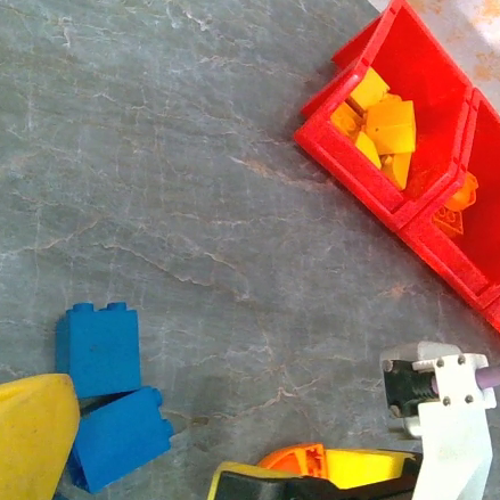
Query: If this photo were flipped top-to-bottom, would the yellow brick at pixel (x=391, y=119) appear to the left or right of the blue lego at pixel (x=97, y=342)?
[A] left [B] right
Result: [B]
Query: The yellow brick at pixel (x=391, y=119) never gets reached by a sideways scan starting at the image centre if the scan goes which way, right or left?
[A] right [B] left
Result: [B]
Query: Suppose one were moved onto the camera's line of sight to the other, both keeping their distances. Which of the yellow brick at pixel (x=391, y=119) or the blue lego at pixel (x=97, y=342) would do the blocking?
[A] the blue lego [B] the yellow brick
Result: [A]
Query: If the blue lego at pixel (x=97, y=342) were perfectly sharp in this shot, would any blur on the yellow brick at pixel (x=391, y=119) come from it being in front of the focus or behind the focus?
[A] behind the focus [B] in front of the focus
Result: [A]
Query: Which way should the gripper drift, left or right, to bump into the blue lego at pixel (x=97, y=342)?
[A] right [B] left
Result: [B]
